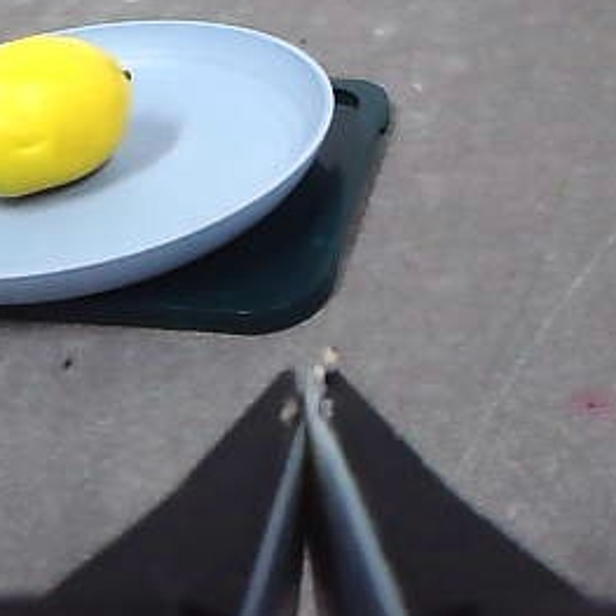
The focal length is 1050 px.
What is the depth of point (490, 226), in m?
0.368
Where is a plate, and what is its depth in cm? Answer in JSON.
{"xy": [230, 115], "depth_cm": 42.9}
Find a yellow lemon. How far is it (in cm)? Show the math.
Pixel: (22, 115)
Edge pixels: (2, 46), (43, 188)
Span in pixels = √((43 − 2)² + (188 − 46)²) = 148 px
True span ≈ 5.2 cm
Depth = focal length × true span ÷ span in pixels = 1050 × 5.2 ÷ 148 = 36.9 cm
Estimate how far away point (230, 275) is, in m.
0.349
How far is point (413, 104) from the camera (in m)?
0.447
